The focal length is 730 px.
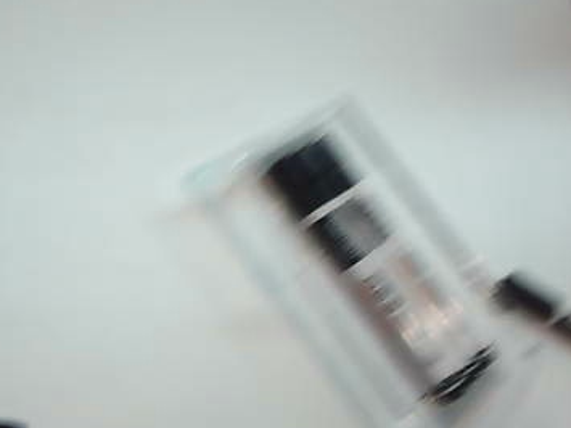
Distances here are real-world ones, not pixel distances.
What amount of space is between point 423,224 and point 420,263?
0.05 meters

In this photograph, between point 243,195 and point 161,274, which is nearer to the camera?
point 161,274

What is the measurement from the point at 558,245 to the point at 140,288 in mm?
309

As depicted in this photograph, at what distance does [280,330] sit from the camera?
0.34 m

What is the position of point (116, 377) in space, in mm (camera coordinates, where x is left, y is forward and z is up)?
(67, 284, -65)

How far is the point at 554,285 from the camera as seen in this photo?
0.48 m

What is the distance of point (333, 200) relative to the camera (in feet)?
1.25

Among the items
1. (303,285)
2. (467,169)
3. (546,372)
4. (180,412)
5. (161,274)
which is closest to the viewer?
(180,412)

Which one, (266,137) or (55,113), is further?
(266,137)

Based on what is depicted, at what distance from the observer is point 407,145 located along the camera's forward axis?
46.4 cm

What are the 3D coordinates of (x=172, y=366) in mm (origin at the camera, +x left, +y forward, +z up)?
(47, 300, -64)

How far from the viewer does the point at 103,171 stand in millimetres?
327

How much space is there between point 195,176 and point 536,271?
238 mm

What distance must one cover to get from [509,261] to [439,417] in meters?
0.13

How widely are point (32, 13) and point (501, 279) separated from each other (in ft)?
0.99

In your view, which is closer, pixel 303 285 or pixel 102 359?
pixel 102 359

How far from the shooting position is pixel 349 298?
35.4 centimetres

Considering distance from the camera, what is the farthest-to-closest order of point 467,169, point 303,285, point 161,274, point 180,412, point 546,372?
1. point 467,169
2. point 546,372
3. point 303,285
4. point 161,274
5. point 180,412

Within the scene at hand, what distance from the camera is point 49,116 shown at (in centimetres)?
32.5

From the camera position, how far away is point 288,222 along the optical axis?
356 mm

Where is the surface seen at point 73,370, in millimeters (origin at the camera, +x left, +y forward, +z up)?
(82, 275, -61)

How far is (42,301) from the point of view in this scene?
0.922ft

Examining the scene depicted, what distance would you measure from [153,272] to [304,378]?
86 millimetres
